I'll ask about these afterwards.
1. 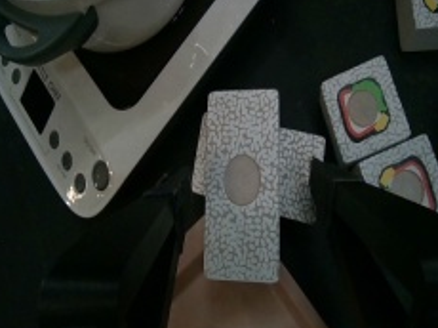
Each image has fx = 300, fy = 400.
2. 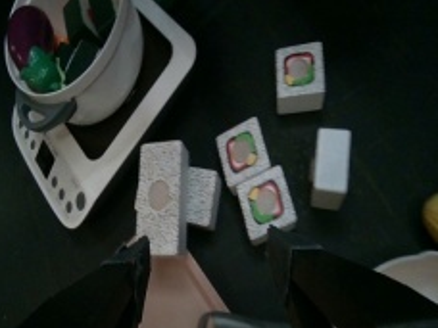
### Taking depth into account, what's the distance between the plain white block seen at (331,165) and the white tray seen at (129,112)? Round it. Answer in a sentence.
It comes to 0.19 meters.

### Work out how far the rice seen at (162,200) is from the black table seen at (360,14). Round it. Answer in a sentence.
My estimate is 0.22 meters.

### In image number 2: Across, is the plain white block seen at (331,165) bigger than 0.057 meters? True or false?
false

